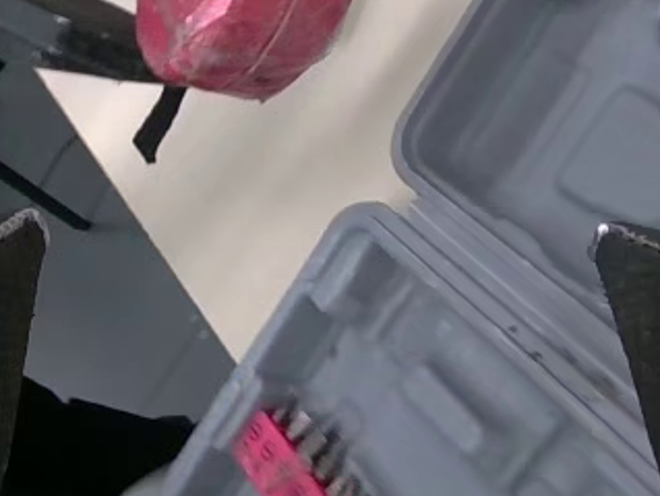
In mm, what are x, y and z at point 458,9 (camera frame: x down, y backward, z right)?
(-71, -238, 38)

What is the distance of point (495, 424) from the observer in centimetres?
19.1

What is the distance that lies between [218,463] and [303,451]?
35mm

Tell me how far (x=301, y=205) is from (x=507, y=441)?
11.0 centimetres

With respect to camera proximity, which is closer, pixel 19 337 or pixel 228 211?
pixel 19 337

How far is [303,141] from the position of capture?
0.274 meters

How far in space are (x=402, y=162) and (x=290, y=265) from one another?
6.8 cm

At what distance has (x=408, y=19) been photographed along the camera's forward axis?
0.826 ft

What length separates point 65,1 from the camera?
0.151m

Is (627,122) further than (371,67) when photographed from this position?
No

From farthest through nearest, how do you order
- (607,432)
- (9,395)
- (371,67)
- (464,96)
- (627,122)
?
(371,67), (464,96), (627,122), (607,432), (9,395)

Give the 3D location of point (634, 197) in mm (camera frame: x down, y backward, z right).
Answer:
(-11, -183, 66)

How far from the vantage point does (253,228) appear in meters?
0.282

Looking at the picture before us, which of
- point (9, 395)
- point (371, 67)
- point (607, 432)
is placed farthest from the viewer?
point (371, 67)

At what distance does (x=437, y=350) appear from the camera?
206 mm

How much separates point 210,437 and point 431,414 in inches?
2.84

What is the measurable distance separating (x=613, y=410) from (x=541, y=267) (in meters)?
0.036

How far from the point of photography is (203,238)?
0.301 meters

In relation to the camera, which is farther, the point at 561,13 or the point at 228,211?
the point at 228,211

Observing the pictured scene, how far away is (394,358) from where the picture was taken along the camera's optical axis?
0.217 m

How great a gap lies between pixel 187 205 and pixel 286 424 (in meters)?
0.113

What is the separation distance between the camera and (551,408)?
0.181 meters

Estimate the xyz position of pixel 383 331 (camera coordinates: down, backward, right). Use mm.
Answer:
(22, -221, 14)
